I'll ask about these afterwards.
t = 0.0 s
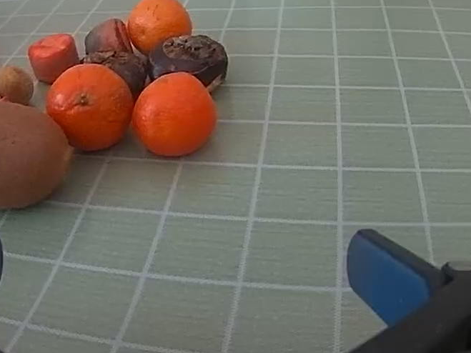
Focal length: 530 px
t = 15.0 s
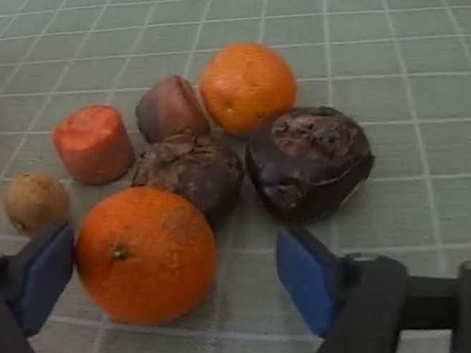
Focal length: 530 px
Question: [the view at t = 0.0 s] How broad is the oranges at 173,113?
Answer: 40 millimeters

